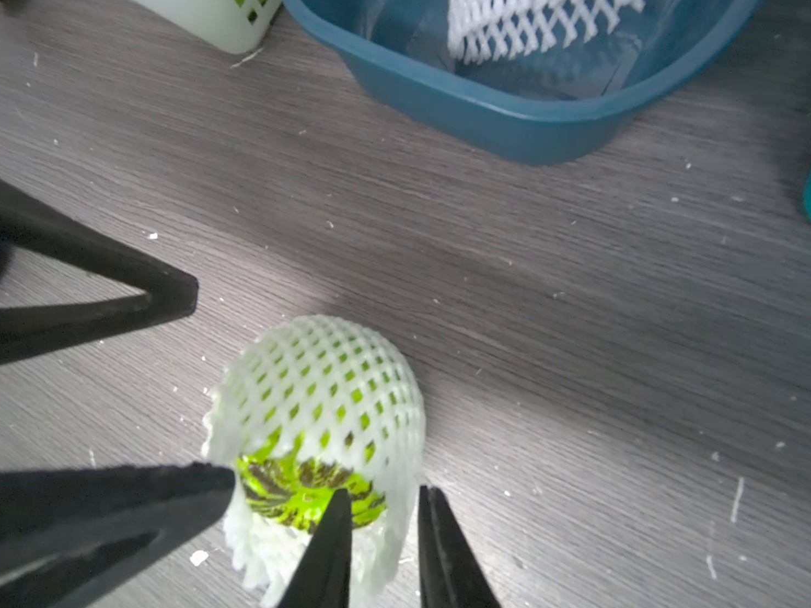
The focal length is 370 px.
The gripper's remaining advance to be level with the blue tub seen at (541, 108) is 0.056 m.
Compared with the jaws, the blue tub seen at (541, 108) is off to the right.
In gripper coordinates, the vertical delta from the gripper's pointing axis to the blue tub seen at (541, 108) is 0.085 m up.
